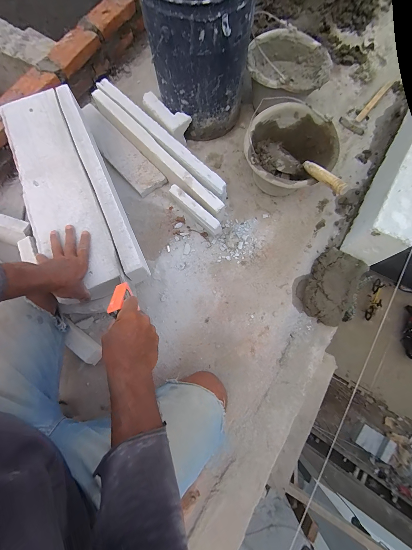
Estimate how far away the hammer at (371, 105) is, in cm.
87.6
